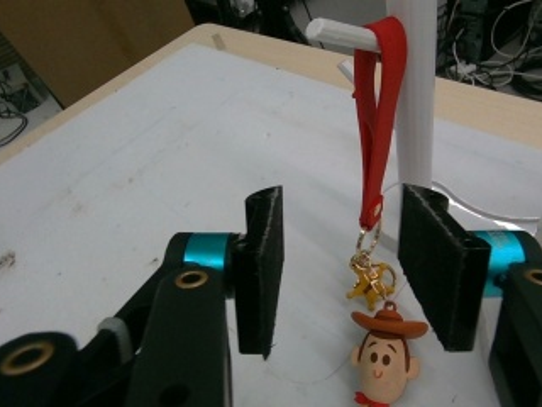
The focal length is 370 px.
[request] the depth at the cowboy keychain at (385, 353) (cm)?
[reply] 17.9
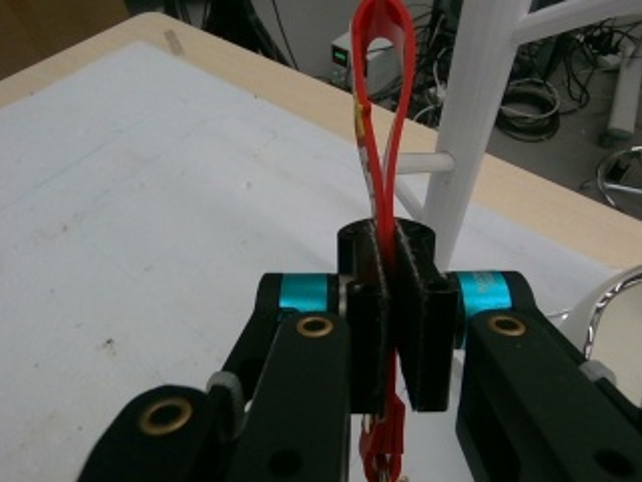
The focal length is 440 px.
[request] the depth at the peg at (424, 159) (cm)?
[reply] 14.7
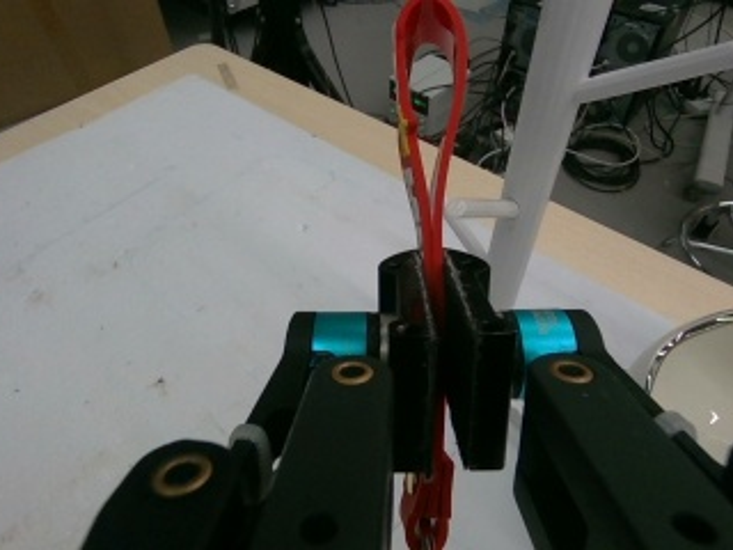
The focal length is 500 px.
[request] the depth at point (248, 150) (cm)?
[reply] 46.1
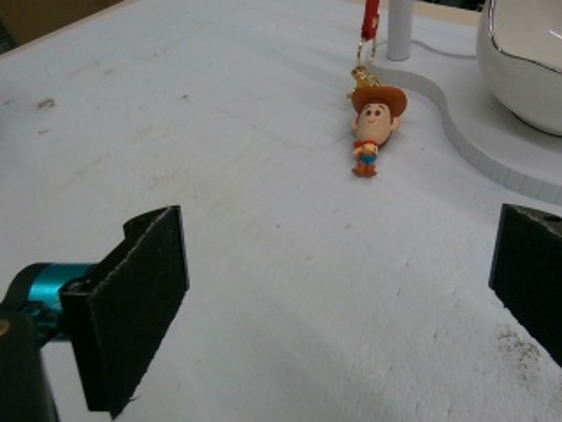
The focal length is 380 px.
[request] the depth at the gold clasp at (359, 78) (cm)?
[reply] 29.5
